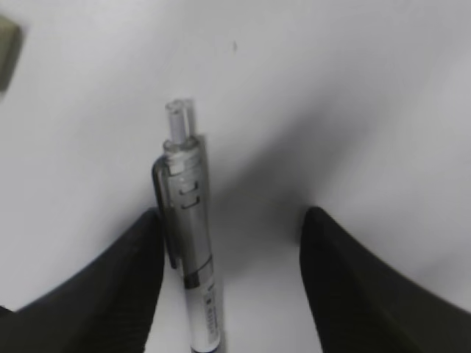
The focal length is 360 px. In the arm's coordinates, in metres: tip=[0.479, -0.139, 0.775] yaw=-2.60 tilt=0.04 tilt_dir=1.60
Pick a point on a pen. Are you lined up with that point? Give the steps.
Pen: at (188, 243)
Where the gripper would land: (233, 234)
Gap right in the picture ≈ -0.014 m
Gap up in the picture ≈ 0.004 m
Picture right, in the arm's axes = (cos(yaw), sin(yaw)) = (cos(-2.60), sin(-2.60)) = (-0.857, -0.516)
Picture up, in the arm's axes = (-sin(yaw), cos(yaw)) = (0.516, -0.857)
Move = gap right × picture right + gap up × picture up = -0.014 × (-0.857, -0.516) + 0.004 × (0.516, -0.857) = (0.014, 0.004) m
New position = tip + move = (0.479, -0.139) + (0.014, 0.004) = (0.493, -0.135) m
Length of the move = √(0.014² + 0.004²) = 0.015 m
Lined up (within 0.02 m)? 0.015 < 0.02, so yes
